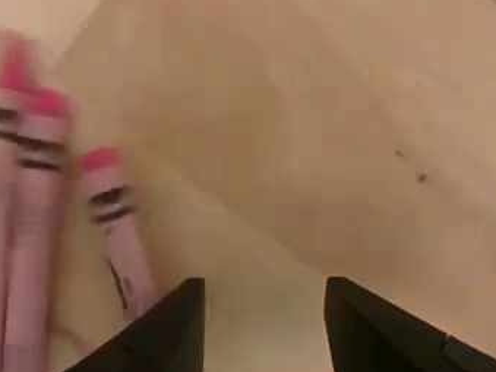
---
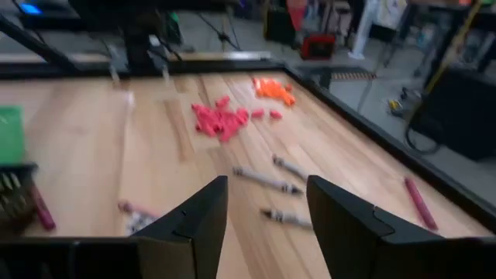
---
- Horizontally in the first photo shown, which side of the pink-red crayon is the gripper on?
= right
